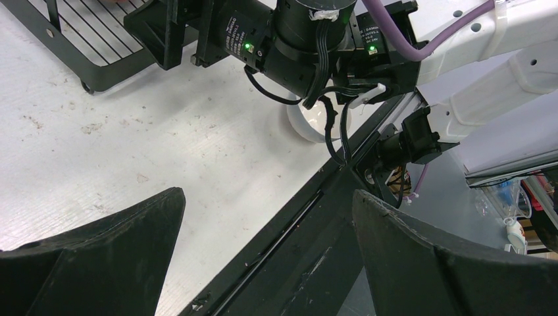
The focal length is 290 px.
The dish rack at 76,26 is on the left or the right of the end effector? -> left
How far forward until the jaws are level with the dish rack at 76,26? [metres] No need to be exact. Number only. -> 0.27
